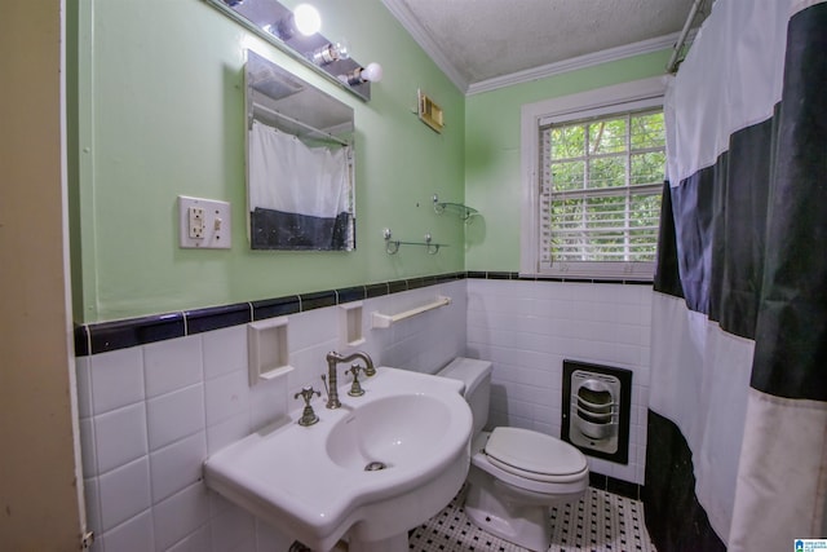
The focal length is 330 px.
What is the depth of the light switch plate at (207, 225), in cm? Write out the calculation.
Edges: (204, 198), (204, 248)
Physical size ≈ 11.2 cm
Size in pixels = 248 − 198 = 50 px
Depth = focal length × physical size / size in pixels = 330 × 11.2 / 50 = 73.9 cm
